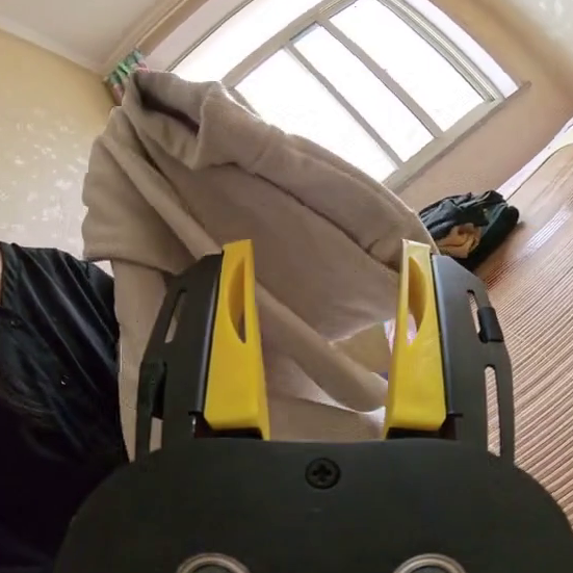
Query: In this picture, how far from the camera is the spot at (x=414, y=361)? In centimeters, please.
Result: Approximately 7.0 centimeters
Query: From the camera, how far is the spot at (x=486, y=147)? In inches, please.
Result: Approximately 49.8 inches
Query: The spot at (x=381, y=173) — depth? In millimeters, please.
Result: Approximately 1600 millimeters
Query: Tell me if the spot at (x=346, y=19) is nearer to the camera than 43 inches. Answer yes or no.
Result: No
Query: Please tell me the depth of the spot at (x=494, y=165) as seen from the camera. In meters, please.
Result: Approximately 1.265 meters
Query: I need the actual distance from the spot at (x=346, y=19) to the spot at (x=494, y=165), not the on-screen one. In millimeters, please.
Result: Approximately 1465 millimeters
